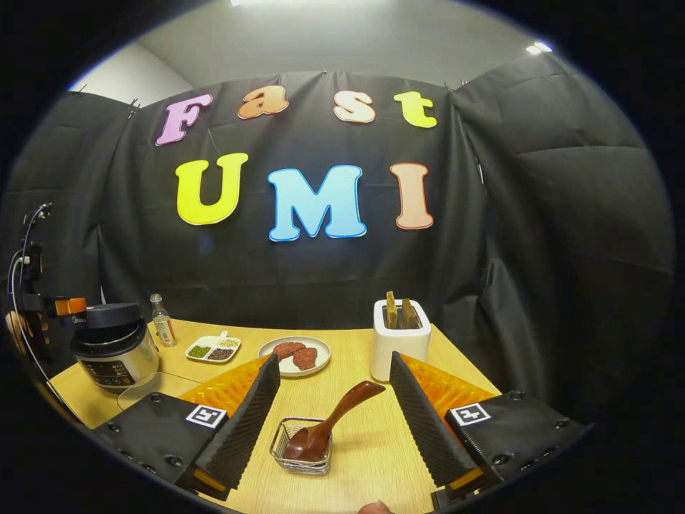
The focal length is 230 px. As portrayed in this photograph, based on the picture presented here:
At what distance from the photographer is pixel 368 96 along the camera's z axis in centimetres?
85.1

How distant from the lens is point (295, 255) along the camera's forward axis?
85.5cm

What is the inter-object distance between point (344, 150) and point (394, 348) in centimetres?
83.0

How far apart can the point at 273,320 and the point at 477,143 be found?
126.8 centimetres

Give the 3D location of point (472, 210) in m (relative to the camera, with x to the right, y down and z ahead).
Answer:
(0.552, -0.227, 0.846)

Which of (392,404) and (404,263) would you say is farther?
(404,263)

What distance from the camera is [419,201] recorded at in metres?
0.89

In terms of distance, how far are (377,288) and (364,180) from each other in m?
0.49

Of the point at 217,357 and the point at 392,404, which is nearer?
the point at 392,404

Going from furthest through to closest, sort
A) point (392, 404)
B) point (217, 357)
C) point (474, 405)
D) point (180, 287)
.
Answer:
1. point (180, 287)
2. point (217, 357)
3. point (392, 404)
4. point (474, 405)

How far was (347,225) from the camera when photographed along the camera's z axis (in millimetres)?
865

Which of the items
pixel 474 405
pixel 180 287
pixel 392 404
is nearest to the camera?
pixel 474 405

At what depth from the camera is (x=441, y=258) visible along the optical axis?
925mm

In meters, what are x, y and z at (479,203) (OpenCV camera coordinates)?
(0.581, -0.261, 0.824)

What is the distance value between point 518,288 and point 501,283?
0.279 ft

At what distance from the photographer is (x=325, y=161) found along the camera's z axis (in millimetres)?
845

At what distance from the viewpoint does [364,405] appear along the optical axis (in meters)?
0.36

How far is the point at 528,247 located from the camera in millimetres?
616

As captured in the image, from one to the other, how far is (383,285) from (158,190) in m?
1.12

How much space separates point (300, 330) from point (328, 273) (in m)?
0.27

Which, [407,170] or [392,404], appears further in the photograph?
[407,170]

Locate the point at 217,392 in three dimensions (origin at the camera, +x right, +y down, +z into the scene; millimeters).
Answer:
(-60, 75, 80)

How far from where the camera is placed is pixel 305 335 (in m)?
0.72
